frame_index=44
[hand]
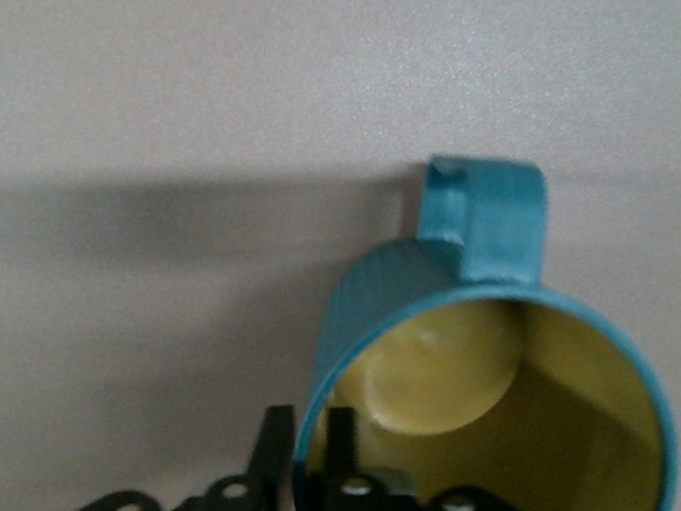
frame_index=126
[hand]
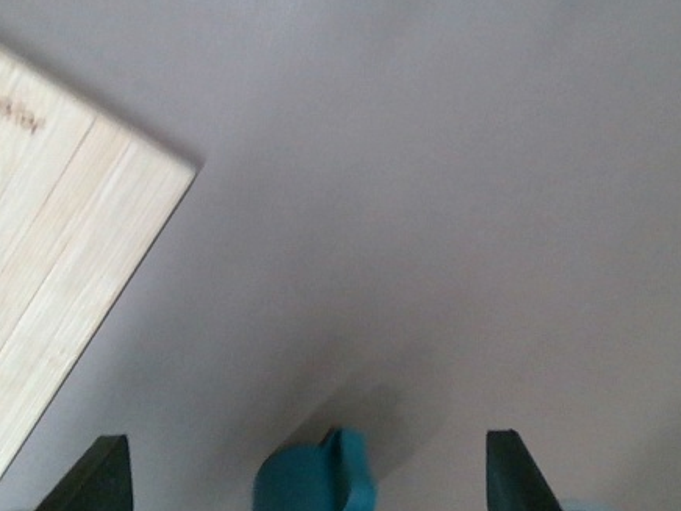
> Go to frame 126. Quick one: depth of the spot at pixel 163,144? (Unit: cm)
35.0
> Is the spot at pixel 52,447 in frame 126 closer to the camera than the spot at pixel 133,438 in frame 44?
nope
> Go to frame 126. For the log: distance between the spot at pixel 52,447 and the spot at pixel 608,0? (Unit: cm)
45.3
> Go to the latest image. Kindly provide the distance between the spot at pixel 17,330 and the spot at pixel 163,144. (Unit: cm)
14.1
